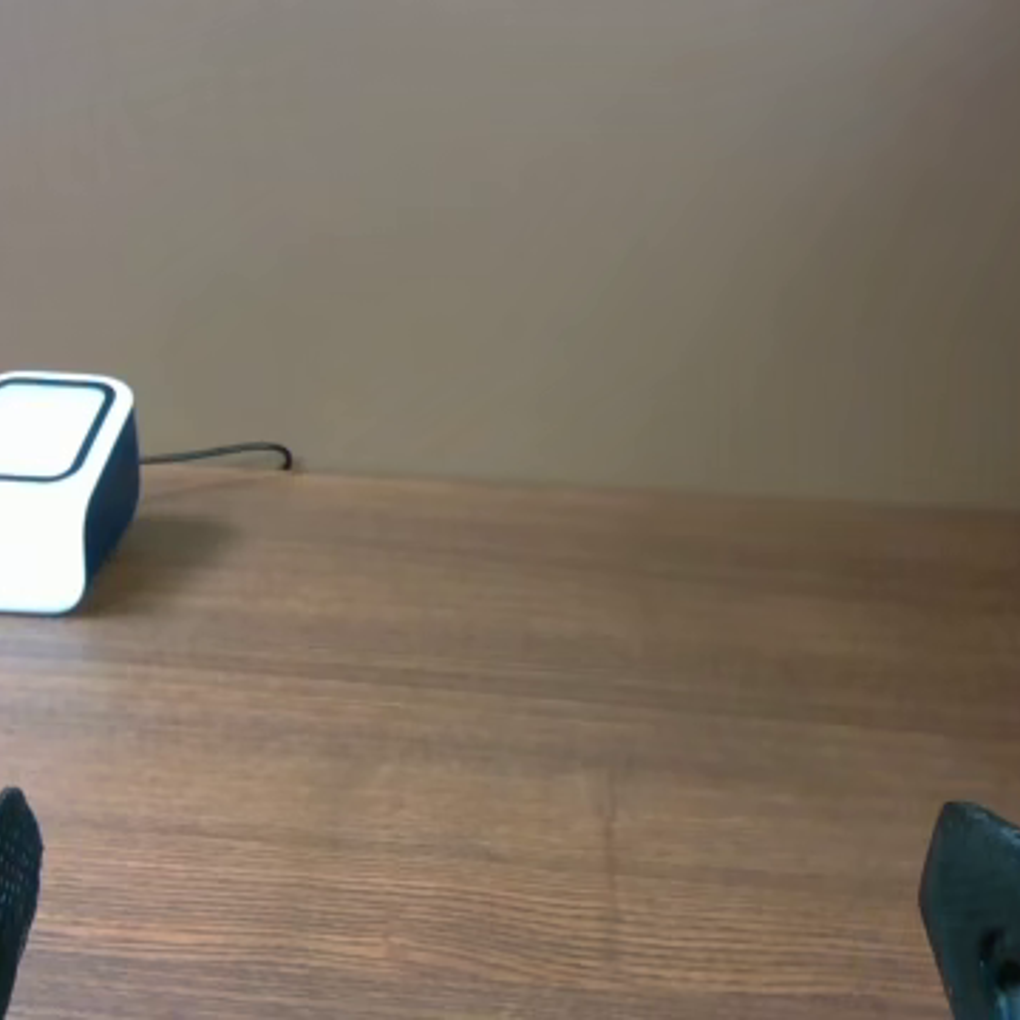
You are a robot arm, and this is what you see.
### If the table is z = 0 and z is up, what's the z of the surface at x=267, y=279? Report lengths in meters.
Its height is 0.130 m.

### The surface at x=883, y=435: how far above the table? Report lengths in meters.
Its height is 0.050 m.

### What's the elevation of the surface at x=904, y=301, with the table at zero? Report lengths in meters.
It's 0.142 m up.

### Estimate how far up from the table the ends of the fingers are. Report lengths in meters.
The tips are 0.187 m up.

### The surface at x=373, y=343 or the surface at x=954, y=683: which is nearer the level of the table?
The surface at x=954, y=683 is lower.

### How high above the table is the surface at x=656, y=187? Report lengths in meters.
It's 0.200 m up.

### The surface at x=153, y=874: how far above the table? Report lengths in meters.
Its height is 0.000 m.

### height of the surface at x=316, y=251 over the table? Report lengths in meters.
It's 0.150 m up.

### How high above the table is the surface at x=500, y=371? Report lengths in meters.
It's 0.079 m up.

